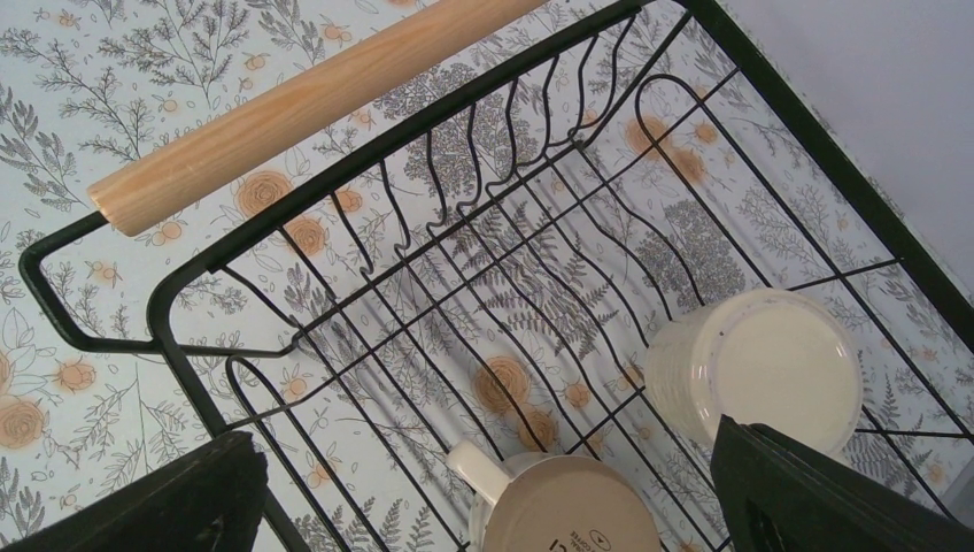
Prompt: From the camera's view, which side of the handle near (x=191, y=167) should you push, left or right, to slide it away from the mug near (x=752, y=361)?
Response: Right

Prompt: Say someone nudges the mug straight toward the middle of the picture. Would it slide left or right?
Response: Left

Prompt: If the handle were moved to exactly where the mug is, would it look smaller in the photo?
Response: Yes

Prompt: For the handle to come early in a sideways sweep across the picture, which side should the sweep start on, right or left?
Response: Left

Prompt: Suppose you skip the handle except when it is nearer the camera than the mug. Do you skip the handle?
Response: No

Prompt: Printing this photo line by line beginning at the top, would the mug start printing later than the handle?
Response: Yes

